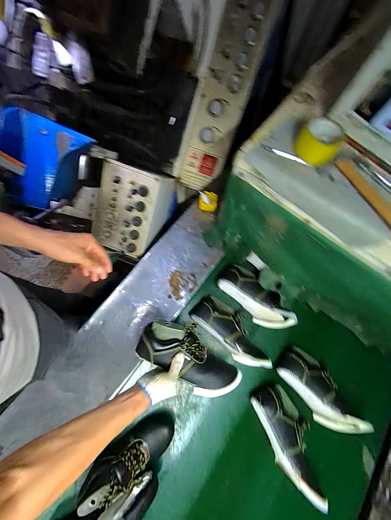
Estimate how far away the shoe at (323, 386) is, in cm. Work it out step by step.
Edges: (286, 349), (360, 434)
Actual span across the line of sight ~ 36.6 cm
Apparent span = sqrt((360 - 286)**2 + (434 - 349)**2) = 113 px
Focal length ~ 200 px
Distance = focal length * actual span / apparent span = 200 * 36.6 / 113 = 64.8 cm
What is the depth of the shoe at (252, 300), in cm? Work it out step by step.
Edges: (226, 267), (287, 328)
Actual span across the line of sight ~ 30.9 cm
Apparent span = sqrt((287 - 226)**2 + (328 - 267)**2) = 86 px
Distance = focal length * actual span / apparent span = 200 * 30.9 / 86 = 71.9 cm
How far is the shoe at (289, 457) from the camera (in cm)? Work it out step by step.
Edges: (268, 384), (321, 513)
Actual span across the line of sight ~ 41.7 cm
Apparent span = sqrt((321 - 268)**2 + (513 - 384)**2) = 139 px
Distance = focal length * actual span / apparent span = 200 * 41.7 / 139 = 60.0 cm
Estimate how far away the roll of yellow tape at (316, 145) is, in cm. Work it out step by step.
Edges: (333, 120), (304, 162)
Actual span across the line of sight ~ 11.7 cm
Apparent span = sqrt((333 - 304)**2 + (162 - 120)**2) = 51 px
Distance = focal length * actual span / apparent span = 200 * 11.7 / 51 = 45.9 cm
